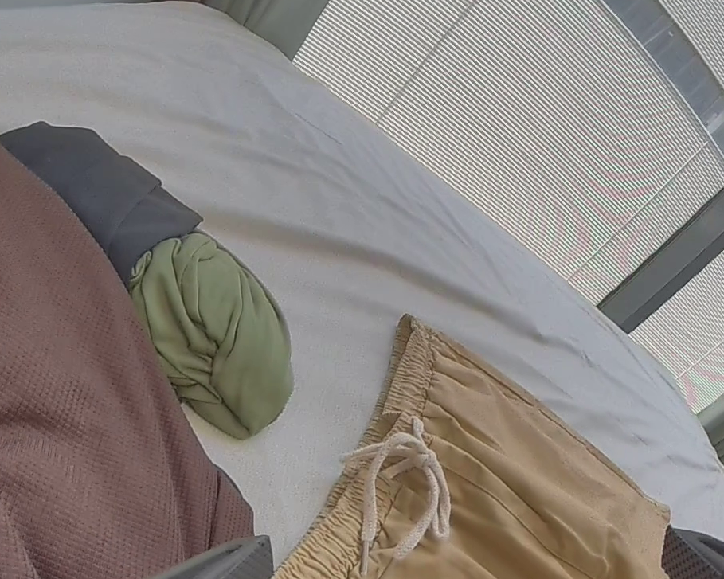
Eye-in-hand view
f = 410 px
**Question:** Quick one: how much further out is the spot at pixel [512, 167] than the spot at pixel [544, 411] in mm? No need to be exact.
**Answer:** 755 mm.

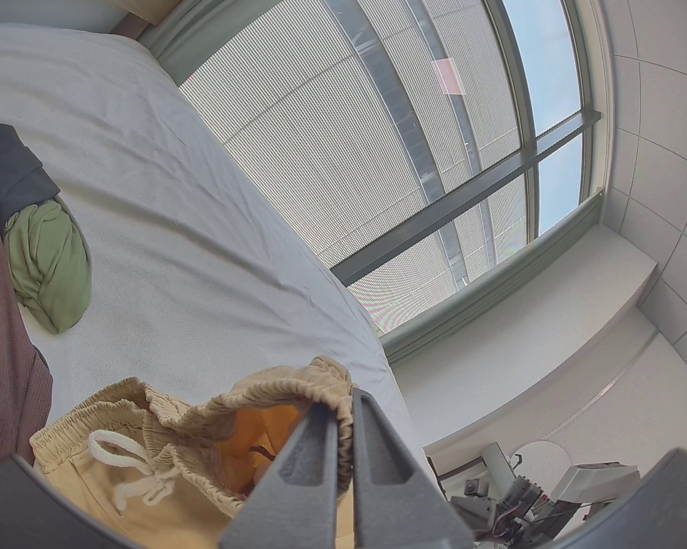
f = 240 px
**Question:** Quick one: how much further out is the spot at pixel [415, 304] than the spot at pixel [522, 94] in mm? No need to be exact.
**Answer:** 823 mm.

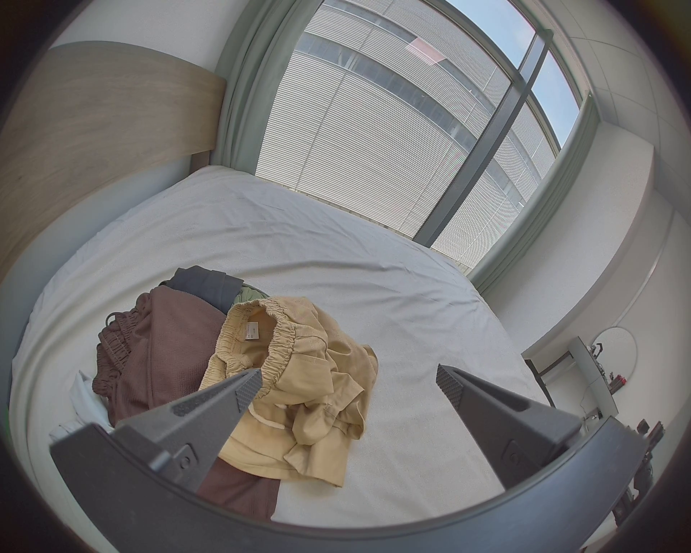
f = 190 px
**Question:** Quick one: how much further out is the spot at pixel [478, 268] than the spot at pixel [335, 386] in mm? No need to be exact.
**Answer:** 1301 mm.

